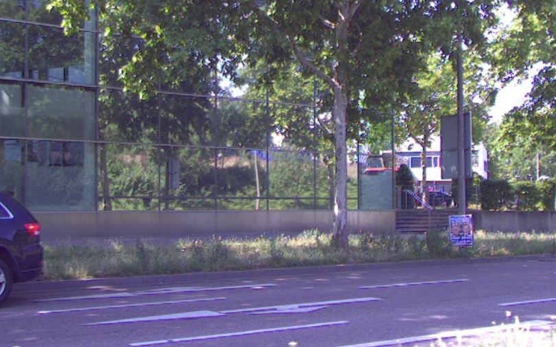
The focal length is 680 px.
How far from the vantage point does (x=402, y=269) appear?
14855 mm

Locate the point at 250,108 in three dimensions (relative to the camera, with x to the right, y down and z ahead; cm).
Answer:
(-165, -363, 3923)

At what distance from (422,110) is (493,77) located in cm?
2322

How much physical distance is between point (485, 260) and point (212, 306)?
1031cm

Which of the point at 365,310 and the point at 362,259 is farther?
the point at 362,259

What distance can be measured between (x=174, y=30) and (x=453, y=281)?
25.5 ft

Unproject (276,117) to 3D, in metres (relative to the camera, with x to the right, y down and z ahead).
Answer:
(-0.20, -3.18, 40.42)

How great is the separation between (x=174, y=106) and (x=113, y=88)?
15.8 feet

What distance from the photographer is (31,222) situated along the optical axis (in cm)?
1011

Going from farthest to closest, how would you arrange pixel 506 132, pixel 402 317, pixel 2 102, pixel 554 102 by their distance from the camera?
1. pixel 2 102
2. pixel 506 132
3. pixel 554 102
4. pixel 402 317

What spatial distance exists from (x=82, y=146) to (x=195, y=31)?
37.1ft

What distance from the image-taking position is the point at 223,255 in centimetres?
1500

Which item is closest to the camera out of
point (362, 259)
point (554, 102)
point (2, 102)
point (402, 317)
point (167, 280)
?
point (402, 317)

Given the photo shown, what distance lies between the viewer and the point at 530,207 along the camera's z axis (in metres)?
39.5

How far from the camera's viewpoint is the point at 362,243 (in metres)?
17.9

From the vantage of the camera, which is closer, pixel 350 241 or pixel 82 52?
pixel 350 241

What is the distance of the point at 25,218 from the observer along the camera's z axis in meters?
10.0

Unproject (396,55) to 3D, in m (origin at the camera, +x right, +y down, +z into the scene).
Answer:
(3.26, -3.19, 19.53)

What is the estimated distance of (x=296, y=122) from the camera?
37.6m

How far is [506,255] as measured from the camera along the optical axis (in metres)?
19.2

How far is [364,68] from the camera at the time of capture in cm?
1864

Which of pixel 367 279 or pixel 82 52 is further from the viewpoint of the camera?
pixel 82 52

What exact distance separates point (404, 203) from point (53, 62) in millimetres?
18778
